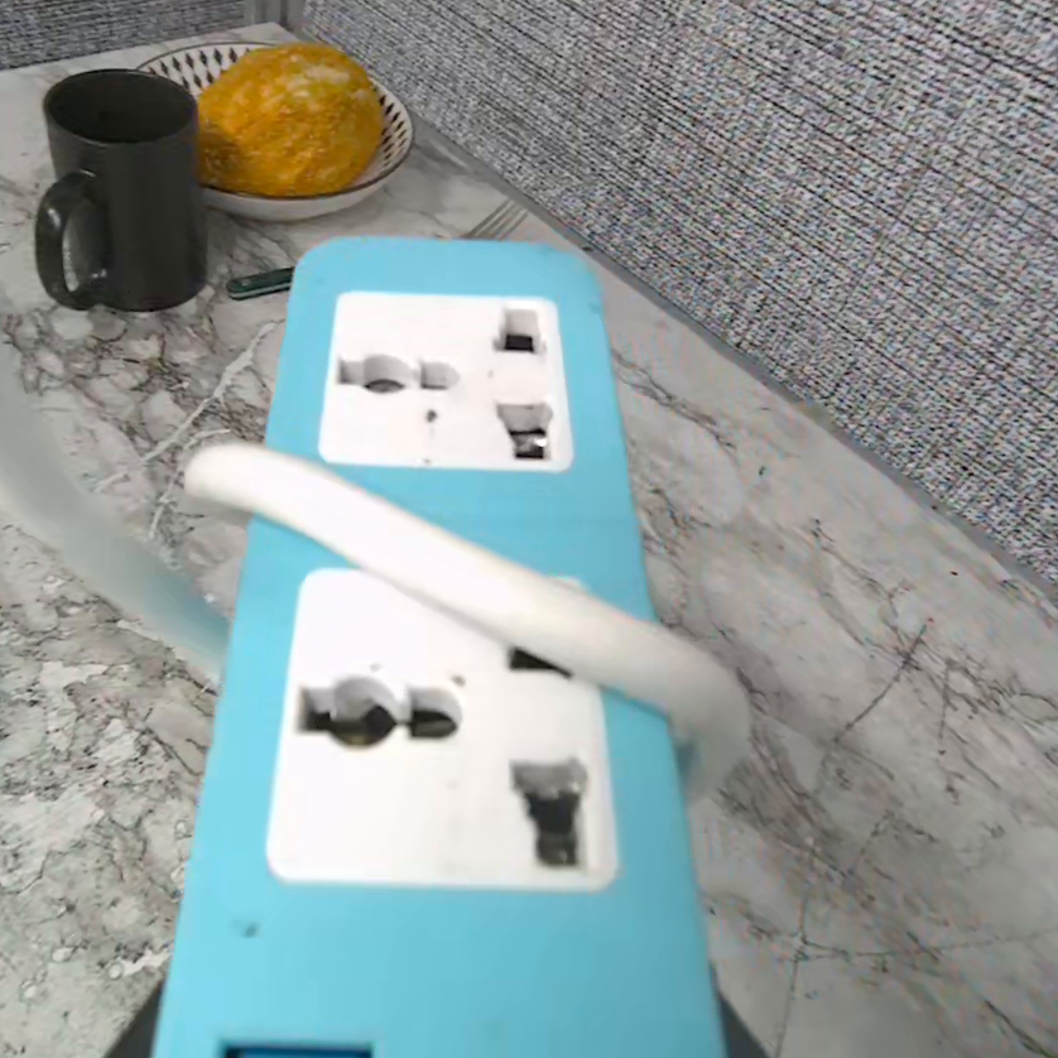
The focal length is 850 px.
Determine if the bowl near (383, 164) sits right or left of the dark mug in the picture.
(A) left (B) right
(B) right
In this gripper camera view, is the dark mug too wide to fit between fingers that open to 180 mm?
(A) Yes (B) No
(B) No
